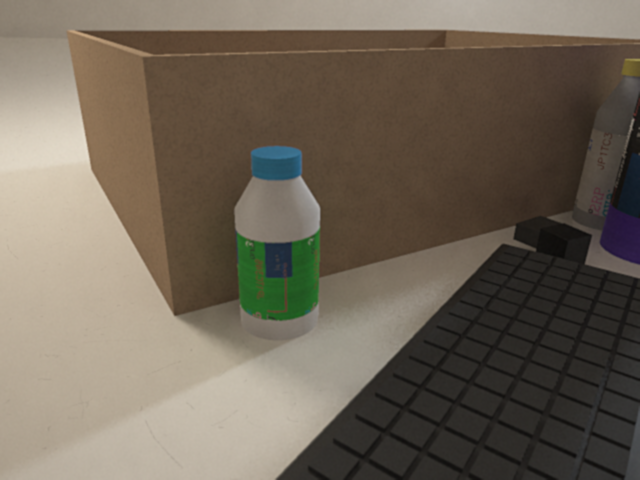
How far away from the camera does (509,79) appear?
42.8 cm

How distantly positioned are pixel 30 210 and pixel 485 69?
1.532 ft

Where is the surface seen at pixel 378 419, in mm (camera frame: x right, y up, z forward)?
(28, -86, 240)

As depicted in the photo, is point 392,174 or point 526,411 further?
point 392,174

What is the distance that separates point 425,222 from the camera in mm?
441

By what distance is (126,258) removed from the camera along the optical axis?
16.87 inches

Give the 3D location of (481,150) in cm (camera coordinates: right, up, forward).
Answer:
(14.3, 7.9, 44.3)

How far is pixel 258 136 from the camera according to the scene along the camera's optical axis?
0.331m

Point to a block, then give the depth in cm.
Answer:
[564, 242], 41.0 cm

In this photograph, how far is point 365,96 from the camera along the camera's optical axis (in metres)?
0.362

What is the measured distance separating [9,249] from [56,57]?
209.3cm

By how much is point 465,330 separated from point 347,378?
0.080 m

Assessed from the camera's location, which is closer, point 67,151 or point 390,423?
point 390,423

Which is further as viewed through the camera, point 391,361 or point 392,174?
point 392,174

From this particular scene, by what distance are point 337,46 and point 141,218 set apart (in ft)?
1.638

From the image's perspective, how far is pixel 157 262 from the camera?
365mm

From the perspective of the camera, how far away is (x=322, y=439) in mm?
232

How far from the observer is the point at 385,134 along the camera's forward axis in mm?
383
